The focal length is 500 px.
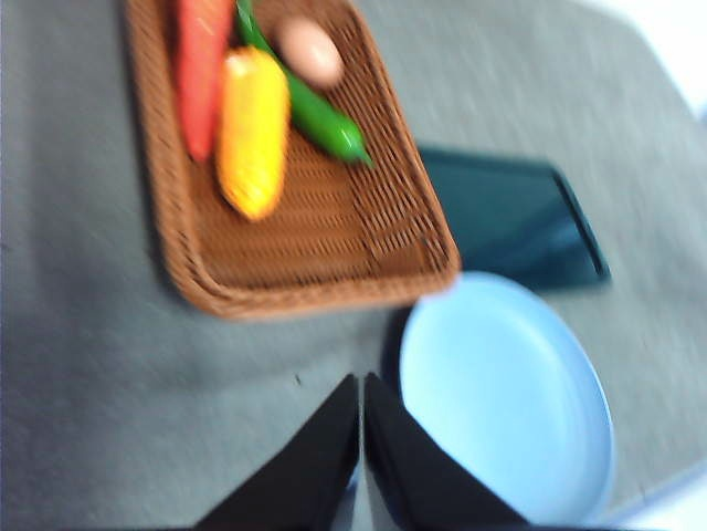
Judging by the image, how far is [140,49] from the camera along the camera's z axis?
312 mm

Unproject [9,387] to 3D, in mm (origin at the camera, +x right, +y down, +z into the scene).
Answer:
(-177, 61, 253)

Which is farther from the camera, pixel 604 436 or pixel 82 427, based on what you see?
pixel 604 436

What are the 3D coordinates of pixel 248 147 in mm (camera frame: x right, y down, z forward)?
(-73, -76, 323)

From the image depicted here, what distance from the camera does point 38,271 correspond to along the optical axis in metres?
0.28

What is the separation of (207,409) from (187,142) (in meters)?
0.17

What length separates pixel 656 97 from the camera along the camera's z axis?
902 mm

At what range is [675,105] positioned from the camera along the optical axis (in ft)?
3.05

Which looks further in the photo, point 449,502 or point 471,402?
point 471,402

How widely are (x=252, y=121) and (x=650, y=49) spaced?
1017 mm

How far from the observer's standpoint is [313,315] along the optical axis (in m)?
0.35

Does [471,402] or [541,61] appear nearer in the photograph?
[471,402]

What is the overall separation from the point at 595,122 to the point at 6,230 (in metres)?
0.72

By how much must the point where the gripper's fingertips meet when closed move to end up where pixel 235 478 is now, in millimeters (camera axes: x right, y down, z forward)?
(-72, 90, 160)

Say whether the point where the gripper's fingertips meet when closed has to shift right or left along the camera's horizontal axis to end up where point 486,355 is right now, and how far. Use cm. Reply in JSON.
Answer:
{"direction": "right", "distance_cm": 10.1}

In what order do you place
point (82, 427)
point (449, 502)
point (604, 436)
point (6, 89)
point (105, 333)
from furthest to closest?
point (604, 436), point (6, 89), point (105, 333), point (82, 427), point (449, 502)

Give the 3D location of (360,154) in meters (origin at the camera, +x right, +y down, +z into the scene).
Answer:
(-0.001, -0.088, 0.395)

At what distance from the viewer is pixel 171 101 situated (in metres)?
0.32

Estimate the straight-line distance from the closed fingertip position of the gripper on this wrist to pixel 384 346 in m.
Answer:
0.25

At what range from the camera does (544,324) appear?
1.462 feet

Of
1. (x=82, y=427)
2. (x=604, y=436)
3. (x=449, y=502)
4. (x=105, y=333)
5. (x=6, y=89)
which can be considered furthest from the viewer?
(x=604, y=436)

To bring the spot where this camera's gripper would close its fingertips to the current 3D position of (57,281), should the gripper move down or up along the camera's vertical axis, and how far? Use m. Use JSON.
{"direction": "up", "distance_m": 0.021}

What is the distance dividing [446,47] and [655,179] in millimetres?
369

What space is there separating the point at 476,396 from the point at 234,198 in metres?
0.23

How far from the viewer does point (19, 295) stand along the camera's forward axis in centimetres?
27.4

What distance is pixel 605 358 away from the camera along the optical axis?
48.9cm
